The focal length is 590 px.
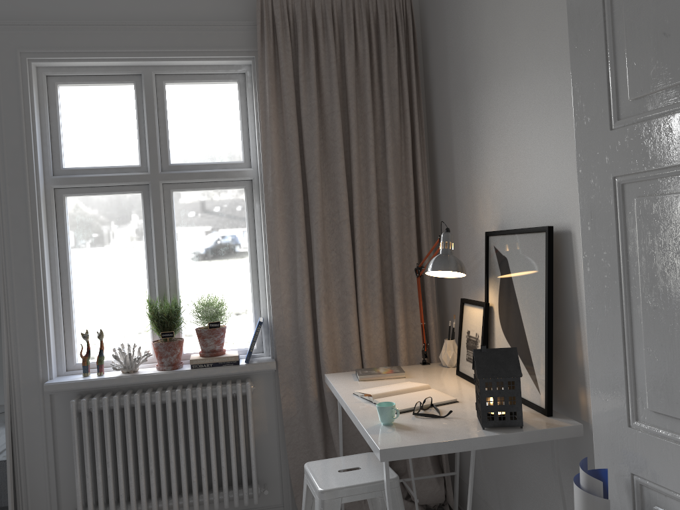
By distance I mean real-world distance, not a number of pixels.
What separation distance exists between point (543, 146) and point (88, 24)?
2.21 m

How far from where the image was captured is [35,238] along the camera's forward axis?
2803 mm

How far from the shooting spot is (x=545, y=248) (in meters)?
1.91

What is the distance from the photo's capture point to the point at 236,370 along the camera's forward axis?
9.48ft

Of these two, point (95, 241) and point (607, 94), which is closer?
point (607, 94)

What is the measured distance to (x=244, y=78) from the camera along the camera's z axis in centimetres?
309

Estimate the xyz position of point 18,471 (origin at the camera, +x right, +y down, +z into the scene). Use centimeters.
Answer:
(-152, 103, 278)

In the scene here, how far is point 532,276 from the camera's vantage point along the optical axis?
79.3 inches

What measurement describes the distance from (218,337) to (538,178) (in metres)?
1.70

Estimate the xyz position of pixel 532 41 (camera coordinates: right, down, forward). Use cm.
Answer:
(66, -72, 202)

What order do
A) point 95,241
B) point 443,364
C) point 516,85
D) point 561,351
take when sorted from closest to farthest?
1. point 561,351
2. point 516,85
3. point 443,364
4. point 95,241

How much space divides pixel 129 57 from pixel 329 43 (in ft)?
3.24

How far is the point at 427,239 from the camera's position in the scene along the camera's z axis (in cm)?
300

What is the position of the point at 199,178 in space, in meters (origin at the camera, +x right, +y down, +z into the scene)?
(-0.72, -0.38, 3.02)

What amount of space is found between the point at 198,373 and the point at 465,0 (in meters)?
2.11

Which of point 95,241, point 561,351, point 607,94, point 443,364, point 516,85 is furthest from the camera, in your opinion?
point 95,241

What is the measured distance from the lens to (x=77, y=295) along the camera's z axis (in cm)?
297

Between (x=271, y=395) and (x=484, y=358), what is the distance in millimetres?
1471

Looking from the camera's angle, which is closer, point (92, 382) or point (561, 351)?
point (561, 351)

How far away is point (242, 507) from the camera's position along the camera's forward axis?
2.98m

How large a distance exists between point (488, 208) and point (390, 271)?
744mm

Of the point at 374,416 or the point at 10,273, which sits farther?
the point at 10,273

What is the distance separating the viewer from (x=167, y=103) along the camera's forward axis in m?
3.04
